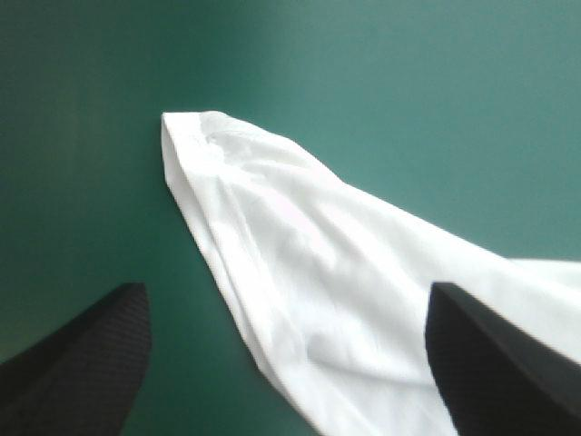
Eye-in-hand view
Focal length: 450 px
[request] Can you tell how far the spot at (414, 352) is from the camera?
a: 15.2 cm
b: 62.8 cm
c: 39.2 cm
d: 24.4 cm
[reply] d
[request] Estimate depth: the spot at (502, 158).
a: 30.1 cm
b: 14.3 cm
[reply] a
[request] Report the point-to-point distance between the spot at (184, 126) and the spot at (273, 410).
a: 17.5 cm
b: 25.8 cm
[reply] a
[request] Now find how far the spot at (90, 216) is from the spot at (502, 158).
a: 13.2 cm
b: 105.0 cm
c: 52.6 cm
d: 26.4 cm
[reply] d
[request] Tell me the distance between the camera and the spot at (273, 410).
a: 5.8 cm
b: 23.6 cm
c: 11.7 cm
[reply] b
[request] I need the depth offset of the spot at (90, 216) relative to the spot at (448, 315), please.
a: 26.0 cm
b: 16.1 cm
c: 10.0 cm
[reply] b
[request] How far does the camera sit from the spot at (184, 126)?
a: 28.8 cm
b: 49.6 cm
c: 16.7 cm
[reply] a
